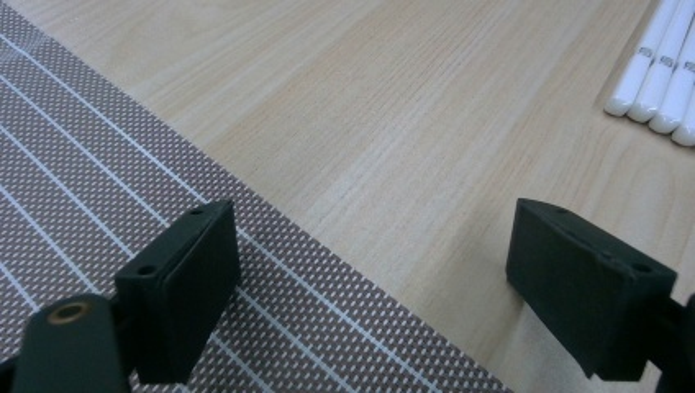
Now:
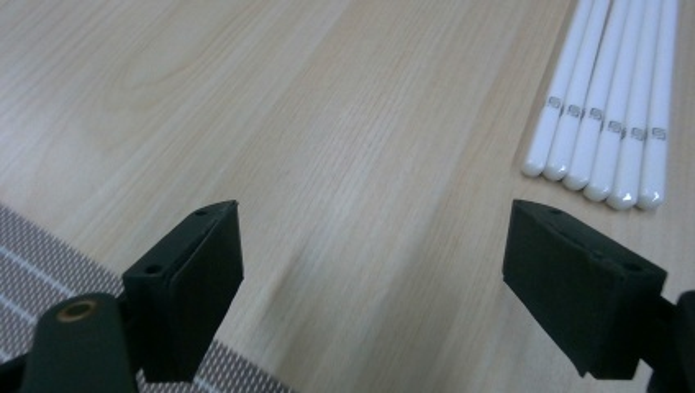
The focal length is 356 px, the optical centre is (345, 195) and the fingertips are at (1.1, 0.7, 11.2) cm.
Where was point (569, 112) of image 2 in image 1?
[661, 62]
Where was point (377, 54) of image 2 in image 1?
out of view
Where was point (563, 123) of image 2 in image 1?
[653, 71]
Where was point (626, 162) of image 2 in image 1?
out of view
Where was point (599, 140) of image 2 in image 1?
[693, 90]
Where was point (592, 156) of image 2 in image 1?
[686, 101]
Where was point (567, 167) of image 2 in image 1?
[657, 108]
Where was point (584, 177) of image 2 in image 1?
[676, 118]
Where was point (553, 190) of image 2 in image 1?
[637, 131]
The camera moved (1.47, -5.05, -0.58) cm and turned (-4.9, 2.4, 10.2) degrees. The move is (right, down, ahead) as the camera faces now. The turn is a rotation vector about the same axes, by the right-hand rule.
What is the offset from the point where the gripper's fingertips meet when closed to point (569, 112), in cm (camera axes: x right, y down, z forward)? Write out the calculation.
Same point in image 1: (661, 62)
Lens distortion: small
Corrected for the turn = (661, 62) rotated by (4.9, -2.4, -10.2) degrees = (617, -22)
Parallax in y = -22 - 112 = -134 px
Pixels from centre = -22 - 195 = -217 px
Depth = (focal length × move down - pixels from centre × move ahead) / parallax = (356 × (-5.05) - (-217) × (-0.58)) / (-134) = (-1797.8 - 125.86) / (-134) = -1923.66 / (-134) = 14.4 cm
Right of the camera = (x - centre x) × depth / focal length = (569 - 345) × 14.4 / 356 = 9.1 cm
Down from the camera = (y - centre y) × depth / focal length = (112 - 195) × 14.4 / 356 = -3.4 cm
Offset = (right, down, depth) - fingertips = (9.1, -3.4, 14.4) - (1.1, 0.7, 11.2) = (8.0, -4.1, 3.2) cm
Between the fingers? no
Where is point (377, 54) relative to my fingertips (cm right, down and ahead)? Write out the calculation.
Same point in image 1: out of view, so can't triangulate
Depth ≈ 16.9 cm
Right of the camera = (x - centre x) × depth / focal length = (377 - 345) × 16.9 / 356 = 1.5 cm
Down from the camera = (y - centre y) × depth / focal length = (54 - 195) × 16.9 / 356 = -6.7 cm
Offset = (right, down, depth) - fingertips = (1.5, -6.7, 16.9) - (1.1, 0.7, 11.2) = (0.4, -7.4, 5.7) cm
Between the fingers? no
